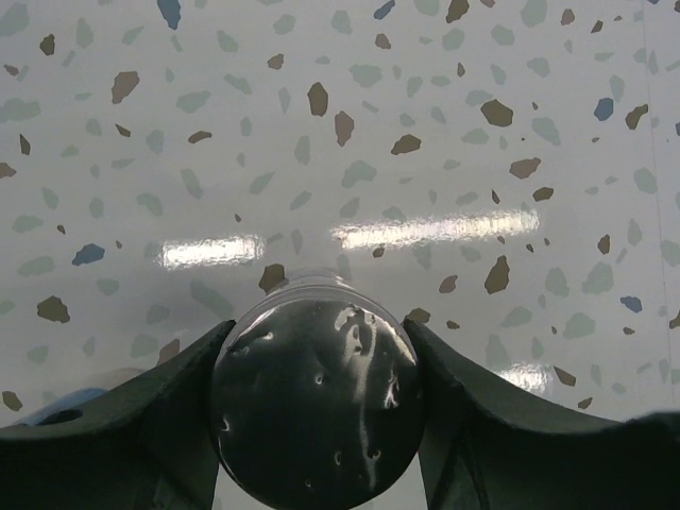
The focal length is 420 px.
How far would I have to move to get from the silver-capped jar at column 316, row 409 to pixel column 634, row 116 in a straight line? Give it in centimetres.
28.4cm
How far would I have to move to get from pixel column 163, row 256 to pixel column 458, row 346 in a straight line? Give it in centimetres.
18.9cm
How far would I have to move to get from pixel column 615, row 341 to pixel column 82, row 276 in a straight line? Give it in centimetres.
33.5cm
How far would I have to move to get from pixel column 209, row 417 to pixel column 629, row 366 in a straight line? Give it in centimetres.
27.4cm
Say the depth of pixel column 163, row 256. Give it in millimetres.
247mm
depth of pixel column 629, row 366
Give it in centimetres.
26.6cm
